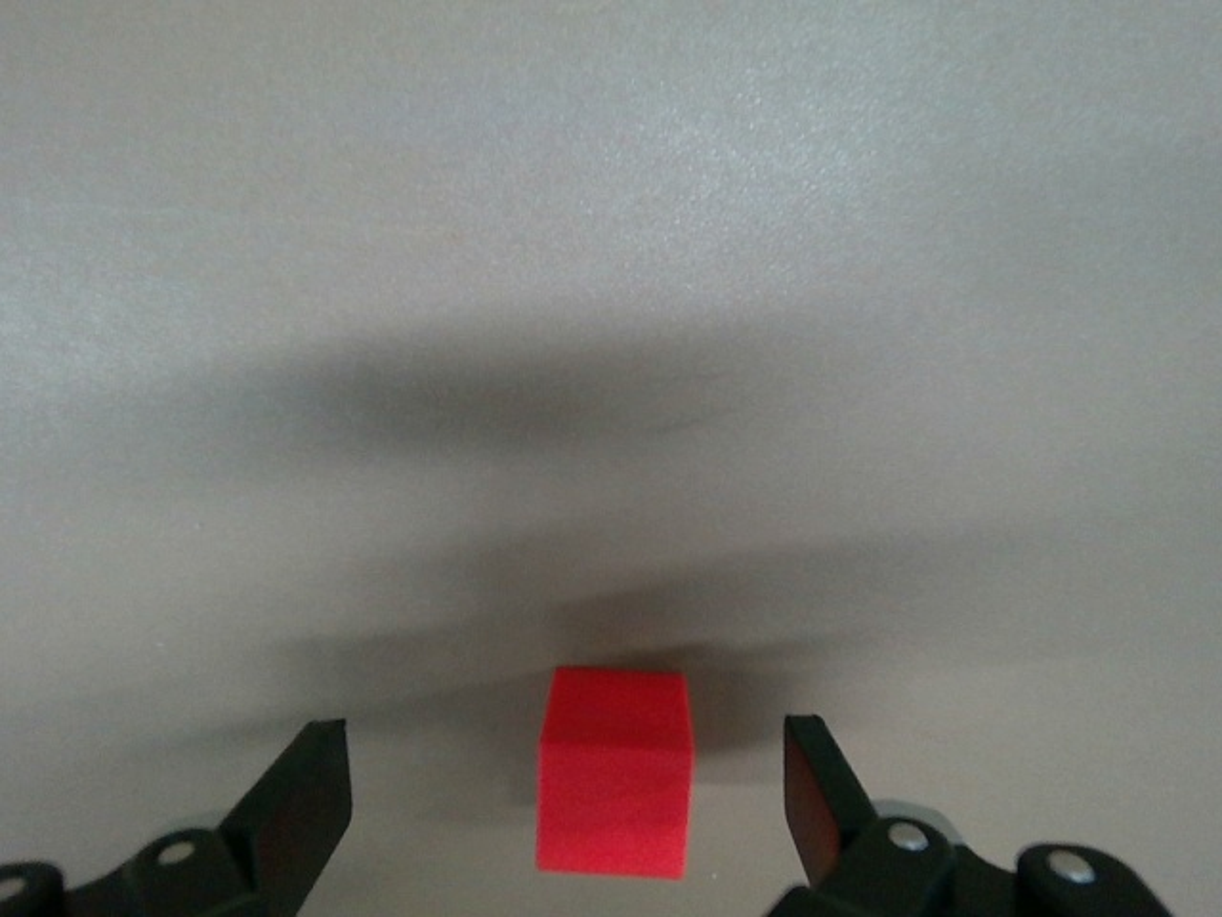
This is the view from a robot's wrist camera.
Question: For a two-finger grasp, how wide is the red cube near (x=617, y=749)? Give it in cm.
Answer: 3.4

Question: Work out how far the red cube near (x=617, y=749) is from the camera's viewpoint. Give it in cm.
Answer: 16.4

